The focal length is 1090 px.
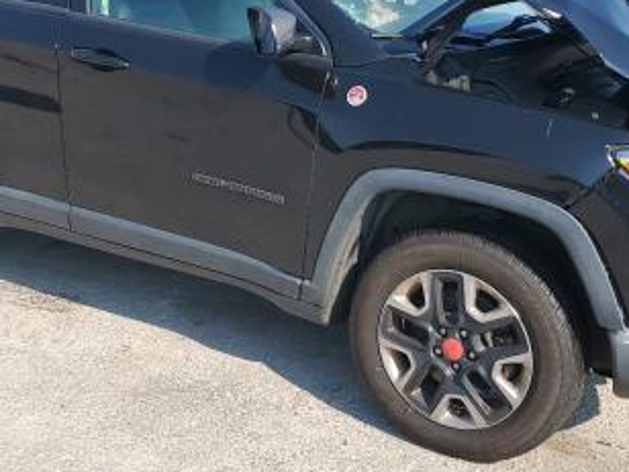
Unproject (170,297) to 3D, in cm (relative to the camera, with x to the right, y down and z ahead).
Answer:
(-66, 28, 502)

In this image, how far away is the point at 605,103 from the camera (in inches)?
141

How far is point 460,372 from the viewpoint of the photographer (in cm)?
364

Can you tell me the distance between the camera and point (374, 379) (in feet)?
12.5

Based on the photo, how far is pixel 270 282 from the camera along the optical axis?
3971 mm

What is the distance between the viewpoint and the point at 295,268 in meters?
3.90

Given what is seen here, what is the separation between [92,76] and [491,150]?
166 cm

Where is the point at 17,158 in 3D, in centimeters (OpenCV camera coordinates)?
(-125, -33, 454)

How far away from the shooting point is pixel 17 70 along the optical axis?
14.5 feet

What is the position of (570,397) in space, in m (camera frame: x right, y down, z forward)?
(0.81, 0.51, 3.51)

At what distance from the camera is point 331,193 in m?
3.73

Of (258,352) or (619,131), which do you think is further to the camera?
(258,352)

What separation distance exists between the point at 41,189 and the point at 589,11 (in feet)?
7.59

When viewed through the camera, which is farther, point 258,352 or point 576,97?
point 258,352

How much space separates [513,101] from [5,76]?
7.13 feet

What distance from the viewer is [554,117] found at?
133 inches

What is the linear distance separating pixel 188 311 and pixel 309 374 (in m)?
0.79

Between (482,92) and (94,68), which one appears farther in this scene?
(94,68)

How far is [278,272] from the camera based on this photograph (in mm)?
3942

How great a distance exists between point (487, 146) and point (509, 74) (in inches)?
15.5

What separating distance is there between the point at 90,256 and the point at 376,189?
92.5 inches
